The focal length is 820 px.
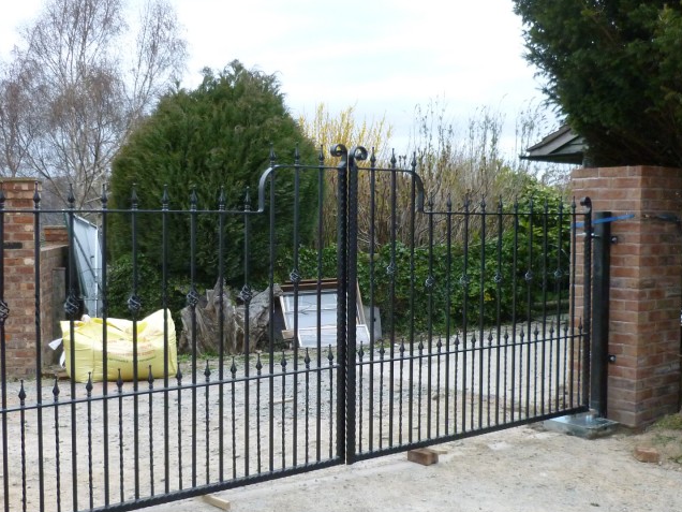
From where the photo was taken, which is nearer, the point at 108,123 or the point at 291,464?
the point at 291,464

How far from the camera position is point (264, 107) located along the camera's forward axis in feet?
34.8

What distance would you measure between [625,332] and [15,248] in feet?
18.8

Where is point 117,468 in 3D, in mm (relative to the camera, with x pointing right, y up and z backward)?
(-1401, -1330, -5083)

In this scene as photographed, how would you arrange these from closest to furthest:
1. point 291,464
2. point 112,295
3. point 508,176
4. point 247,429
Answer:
point 247,429 → point 291,464 → point 112,295 → point 508,176

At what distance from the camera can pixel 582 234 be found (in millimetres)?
6036

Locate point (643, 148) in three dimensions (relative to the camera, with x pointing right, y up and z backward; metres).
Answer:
(2.23, 0.79, -6.18)

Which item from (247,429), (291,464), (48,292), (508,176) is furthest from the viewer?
(508,176)

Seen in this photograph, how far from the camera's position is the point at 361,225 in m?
13.0

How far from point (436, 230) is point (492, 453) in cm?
791

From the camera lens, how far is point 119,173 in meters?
10.8

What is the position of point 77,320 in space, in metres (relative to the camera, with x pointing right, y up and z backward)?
(-3.07, -0.75, -9.46)

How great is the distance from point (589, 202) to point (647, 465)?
1.79 metres

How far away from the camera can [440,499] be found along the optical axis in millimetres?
4451

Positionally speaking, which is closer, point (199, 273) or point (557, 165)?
point (199, 273)

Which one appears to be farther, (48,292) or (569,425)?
(48,292)

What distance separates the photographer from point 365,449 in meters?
5.46

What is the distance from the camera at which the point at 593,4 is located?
577 cm

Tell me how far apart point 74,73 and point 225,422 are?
16.8 meters

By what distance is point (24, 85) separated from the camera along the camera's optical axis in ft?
68.9

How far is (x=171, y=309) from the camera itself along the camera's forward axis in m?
10.4

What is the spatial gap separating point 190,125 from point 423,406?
5.05 meters

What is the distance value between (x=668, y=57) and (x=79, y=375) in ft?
18.3
